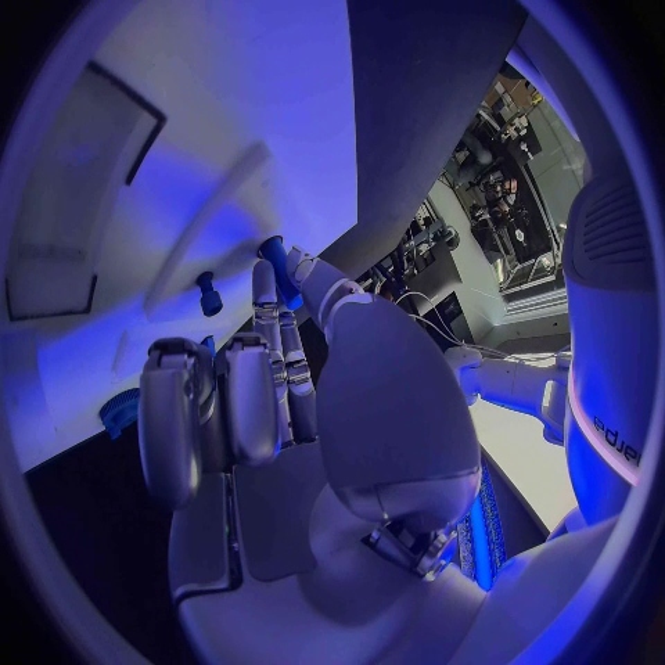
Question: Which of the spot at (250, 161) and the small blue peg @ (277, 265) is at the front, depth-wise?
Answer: the spot at (250, 161)

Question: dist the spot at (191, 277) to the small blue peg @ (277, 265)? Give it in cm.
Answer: 5.7 cm

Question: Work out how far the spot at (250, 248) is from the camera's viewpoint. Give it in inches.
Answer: 4.6 in

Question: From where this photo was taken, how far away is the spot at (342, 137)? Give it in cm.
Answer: 8.8 cm

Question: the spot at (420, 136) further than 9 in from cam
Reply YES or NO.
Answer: NO

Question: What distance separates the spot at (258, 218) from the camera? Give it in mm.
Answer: 99 mm

